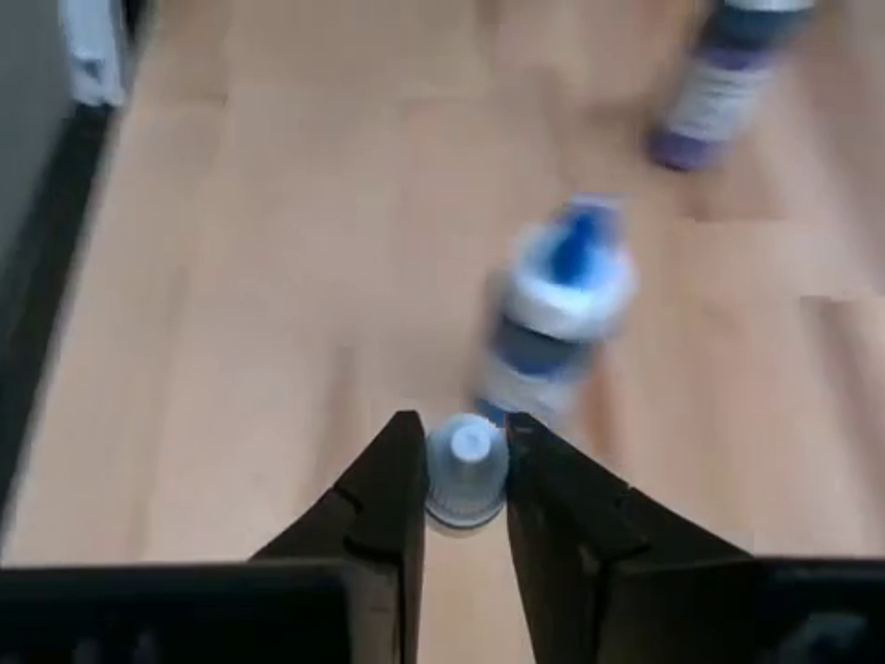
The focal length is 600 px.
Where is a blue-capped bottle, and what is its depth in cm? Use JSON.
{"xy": [570, 284], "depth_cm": 14.7}
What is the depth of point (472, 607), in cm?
20.4
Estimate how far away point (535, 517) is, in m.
0.079
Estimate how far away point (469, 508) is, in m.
0.106
